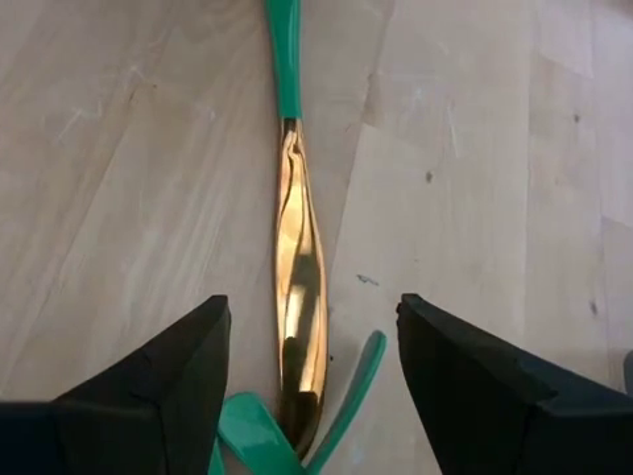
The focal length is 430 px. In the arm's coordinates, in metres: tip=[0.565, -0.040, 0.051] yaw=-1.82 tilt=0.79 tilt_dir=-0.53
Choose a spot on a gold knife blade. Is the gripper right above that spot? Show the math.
Gold knife blade: at (293, 285)
Where the gripper would land: (258, 344)
Error right in the image ≈ 0.012 m
Error up in the image ≈ 0.022 m
Image right, in the arm's axes = (cos(yaw), sin(yaw)) = (cos(-1.82), sin(-1.82)) = (-0.247, -0.969)
Image up, in the arm's axes = (-sin(yaw), cos(yaw)) = (0.969, -0.247)
Move = error right · image right + error up · image up = 0.012 · (-0.247, -0.969) + 0.022 · (0.969, -0.247) = (0.018, -0.017) m
Target = tip + move = (0.565, -0.040) + (0.018, -0.017) = (0.583, -0.057) m
Length of the move = √(0.018² + (-0.017)²) = 0.025 m
Lined up (within 0.02 m)? 0.025 ≥ 0.02, so no
